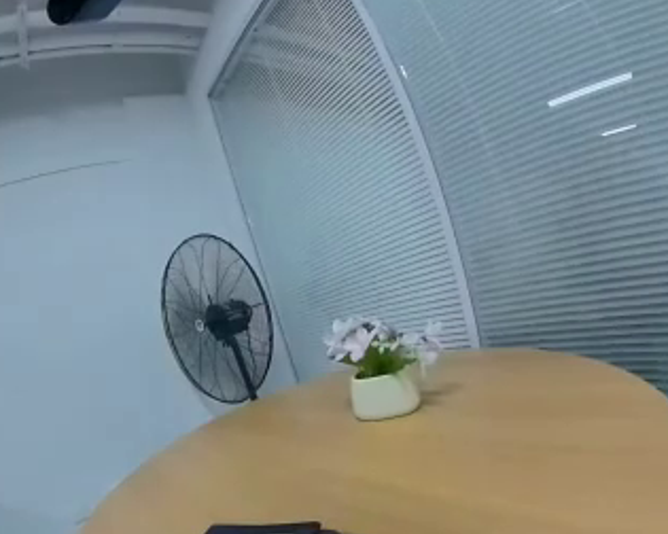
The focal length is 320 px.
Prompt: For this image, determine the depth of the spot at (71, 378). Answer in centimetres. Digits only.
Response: 120.0

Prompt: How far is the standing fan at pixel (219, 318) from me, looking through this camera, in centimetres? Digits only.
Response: 137.1

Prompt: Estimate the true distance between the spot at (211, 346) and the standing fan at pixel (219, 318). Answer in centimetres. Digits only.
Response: 13.6

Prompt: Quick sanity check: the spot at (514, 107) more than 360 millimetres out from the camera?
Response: yep

